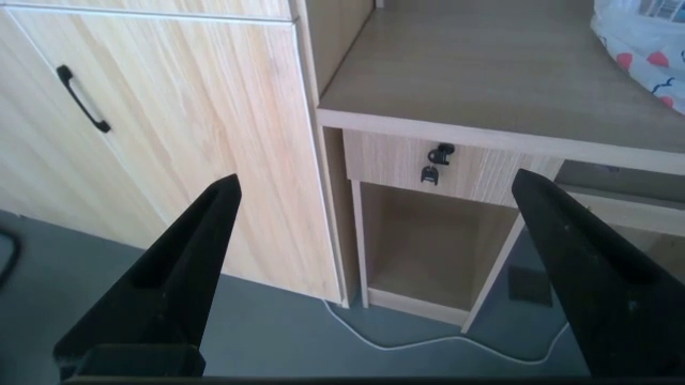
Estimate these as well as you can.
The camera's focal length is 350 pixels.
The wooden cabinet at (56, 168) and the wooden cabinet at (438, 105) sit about 85.1 centimeters from each other.
